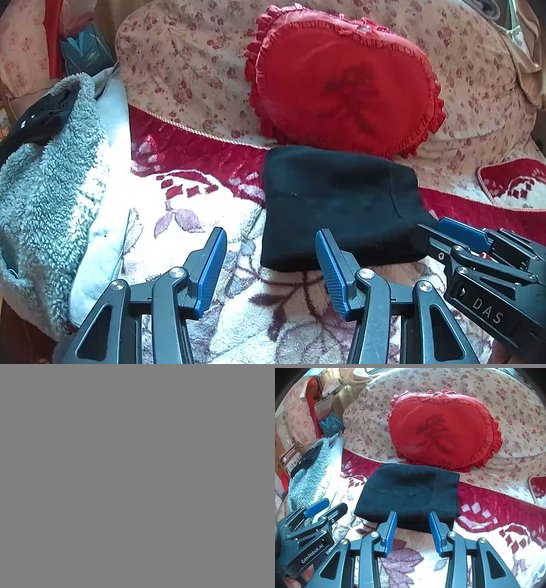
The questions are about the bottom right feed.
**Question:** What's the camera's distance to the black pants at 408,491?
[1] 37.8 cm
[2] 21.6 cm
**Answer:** [2] 21.6 cm

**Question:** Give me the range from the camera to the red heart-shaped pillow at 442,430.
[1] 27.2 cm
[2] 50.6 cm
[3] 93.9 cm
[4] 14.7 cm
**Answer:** [1] 27.2 cm

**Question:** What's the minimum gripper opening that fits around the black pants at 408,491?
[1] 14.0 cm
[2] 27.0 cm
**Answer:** [1] 14.0 cm

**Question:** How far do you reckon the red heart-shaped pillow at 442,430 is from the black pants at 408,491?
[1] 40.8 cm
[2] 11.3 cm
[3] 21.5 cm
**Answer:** [3] 21.5 cm

